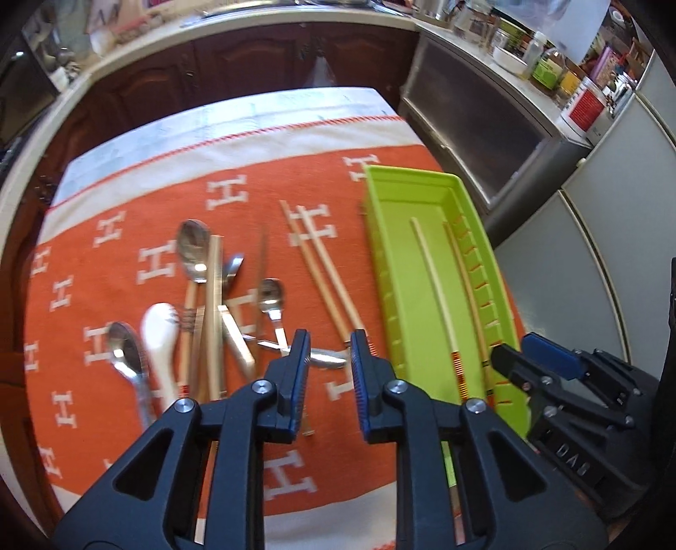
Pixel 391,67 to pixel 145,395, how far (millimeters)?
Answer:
1119 mm
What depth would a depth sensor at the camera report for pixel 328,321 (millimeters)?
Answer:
231 mm
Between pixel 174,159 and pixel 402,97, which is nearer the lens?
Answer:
pixel 174,159
